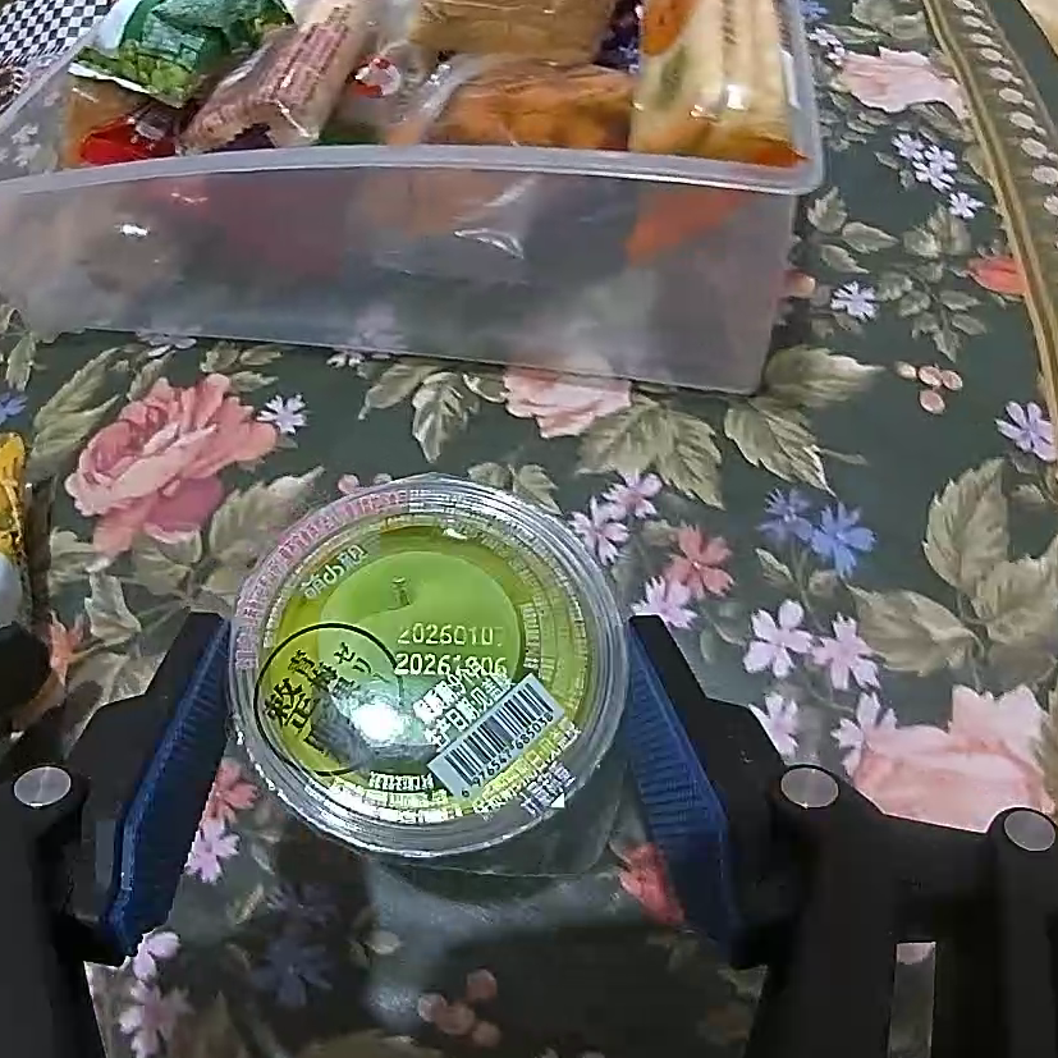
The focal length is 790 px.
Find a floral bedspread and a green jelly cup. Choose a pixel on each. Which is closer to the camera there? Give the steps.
Floral bedspread: at (956, 554), depth ≈ 14.3 cm
Green jelly cup: at (430, 641), depth ≈ 10.9 cm
Depths: 10.9 < 14.3
Closer to the camera: green jelly cup
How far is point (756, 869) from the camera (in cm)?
6.6
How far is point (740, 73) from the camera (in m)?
0.140
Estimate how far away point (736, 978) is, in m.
0.108
